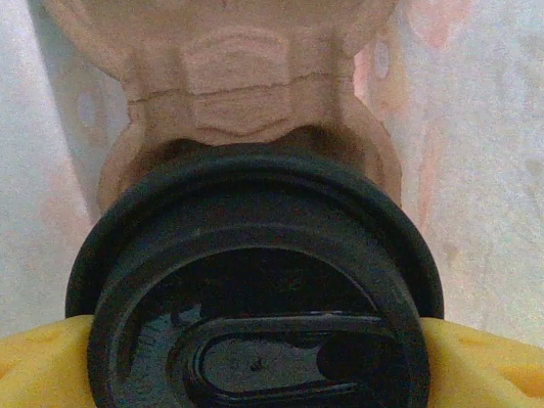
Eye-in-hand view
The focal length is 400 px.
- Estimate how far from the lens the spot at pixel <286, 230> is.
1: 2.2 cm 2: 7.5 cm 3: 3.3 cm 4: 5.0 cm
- 2
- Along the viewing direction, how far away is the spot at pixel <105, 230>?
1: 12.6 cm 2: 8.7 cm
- 2
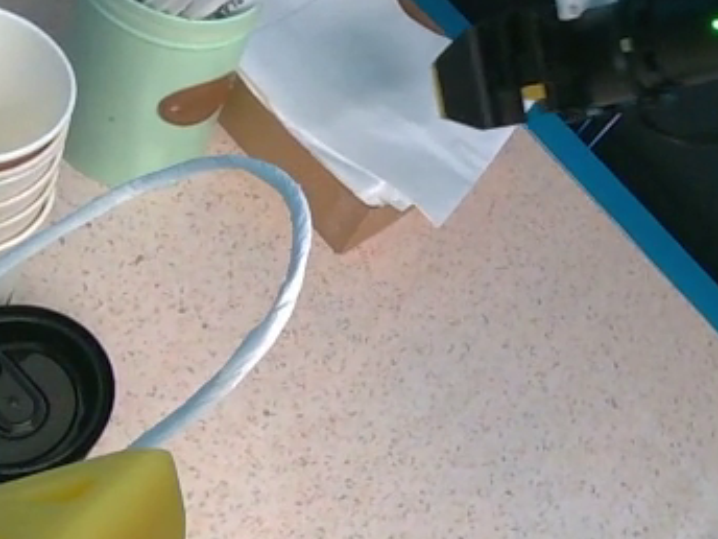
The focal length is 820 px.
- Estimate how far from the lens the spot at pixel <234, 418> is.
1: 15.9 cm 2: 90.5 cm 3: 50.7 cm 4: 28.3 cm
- 3
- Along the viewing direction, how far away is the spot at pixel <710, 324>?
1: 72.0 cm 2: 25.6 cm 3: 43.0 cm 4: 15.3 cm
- 1
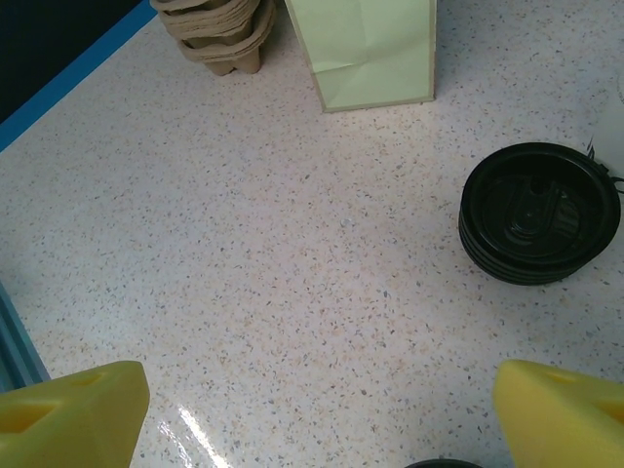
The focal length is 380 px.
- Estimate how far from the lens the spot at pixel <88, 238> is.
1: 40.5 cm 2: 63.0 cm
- 1
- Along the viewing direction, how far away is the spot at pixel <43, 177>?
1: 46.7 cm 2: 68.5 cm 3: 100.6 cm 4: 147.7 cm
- 1
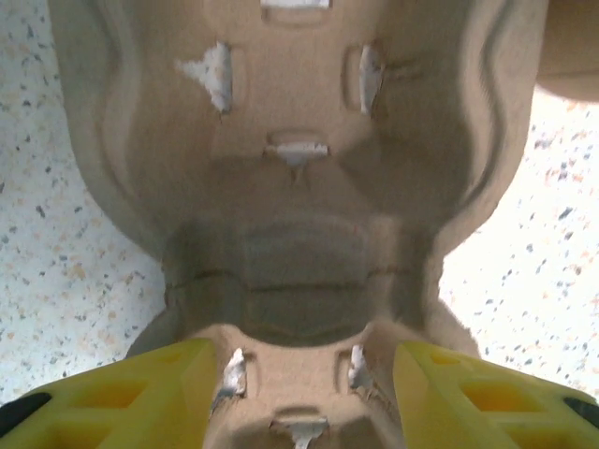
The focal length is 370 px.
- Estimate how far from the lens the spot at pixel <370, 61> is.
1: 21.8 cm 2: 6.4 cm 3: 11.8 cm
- 3
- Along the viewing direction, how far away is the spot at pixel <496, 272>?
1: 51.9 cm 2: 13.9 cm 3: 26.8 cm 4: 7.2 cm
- 2
